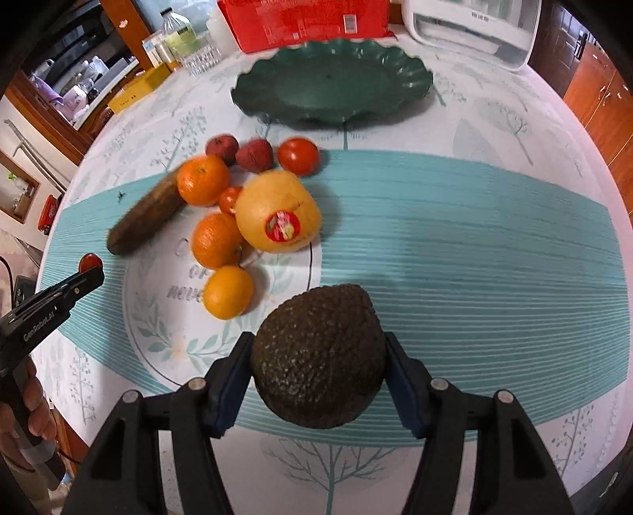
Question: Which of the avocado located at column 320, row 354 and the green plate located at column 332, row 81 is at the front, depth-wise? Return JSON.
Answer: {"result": "avocado"}

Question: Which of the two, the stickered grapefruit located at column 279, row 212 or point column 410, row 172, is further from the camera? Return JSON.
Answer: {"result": "point column 410, row 172"}

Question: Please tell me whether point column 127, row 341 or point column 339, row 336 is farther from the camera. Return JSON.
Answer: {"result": "point column 127, row 341"}

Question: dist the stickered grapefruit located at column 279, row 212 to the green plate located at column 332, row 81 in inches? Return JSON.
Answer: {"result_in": 8.7}

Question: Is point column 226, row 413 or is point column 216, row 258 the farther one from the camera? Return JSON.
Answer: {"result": "point column 216, row 258"}

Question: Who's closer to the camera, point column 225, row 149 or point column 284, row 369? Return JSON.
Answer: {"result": "point column 284, row 369"}

